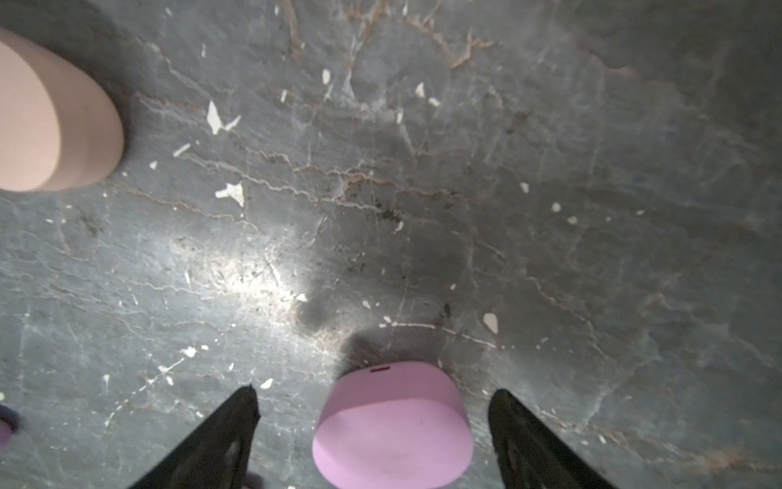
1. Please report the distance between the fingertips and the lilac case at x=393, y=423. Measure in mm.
10 mm
